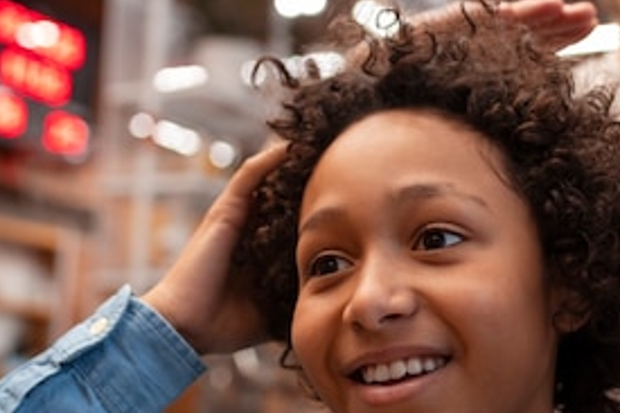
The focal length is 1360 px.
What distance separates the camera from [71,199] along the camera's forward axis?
7.46 m

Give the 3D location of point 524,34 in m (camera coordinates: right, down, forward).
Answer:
(0.19, -0.16, 1.23)

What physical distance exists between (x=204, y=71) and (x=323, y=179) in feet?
9.05

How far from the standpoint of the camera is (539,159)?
113 centimetres

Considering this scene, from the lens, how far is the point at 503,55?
1181mm

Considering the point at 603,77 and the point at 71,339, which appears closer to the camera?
the point at 71,339

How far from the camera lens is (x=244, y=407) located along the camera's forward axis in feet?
12.9

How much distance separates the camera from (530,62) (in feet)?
3.91

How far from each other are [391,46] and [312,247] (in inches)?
8.2

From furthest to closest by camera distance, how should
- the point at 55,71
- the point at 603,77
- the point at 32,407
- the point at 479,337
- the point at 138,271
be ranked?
the point at 55,71, the point at 138,271, the point at 603,77, the point at 32,407, the point at 479,337

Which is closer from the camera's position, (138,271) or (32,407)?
(32,407)

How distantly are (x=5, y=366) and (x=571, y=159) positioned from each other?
6.00 meters

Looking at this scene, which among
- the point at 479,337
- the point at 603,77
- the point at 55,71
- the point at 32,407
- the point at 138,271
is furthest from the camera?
the point at 55,71

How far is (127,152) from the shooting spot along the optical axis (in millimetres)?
4460

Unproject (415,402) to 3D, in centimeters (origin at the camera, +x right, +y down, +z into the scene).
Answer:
(8, 15, 101)

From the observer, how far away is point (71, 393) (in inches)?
47.6

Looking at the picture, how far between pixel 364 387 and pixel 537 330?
0.15 m

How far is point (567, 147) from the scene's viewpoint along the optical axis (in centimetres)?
114

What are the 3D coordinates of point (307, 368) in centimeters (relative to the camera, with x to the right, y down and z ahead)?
(0, 13, 109)

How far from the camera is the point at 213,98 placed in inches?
151

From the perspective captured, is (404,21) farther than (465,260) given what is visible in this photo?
Yes

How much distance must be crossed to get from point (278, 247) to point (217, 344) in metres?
0.11

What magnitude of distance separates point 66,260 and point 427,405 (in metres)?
6.76
